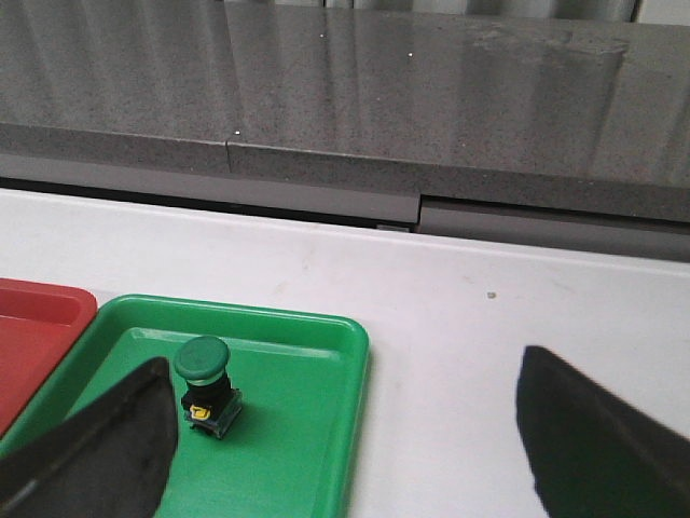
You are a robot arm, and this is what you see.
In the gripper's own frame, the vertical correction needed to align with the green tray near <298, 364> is 18.8 cm down.
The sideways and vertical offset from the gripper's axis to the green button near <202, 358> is 10.1 cm left and 13.3 cm down.
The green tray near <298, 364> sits 35.8 cm from the gripper's fingertips.
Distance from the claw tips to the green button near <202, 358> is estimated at 27.9 cm.
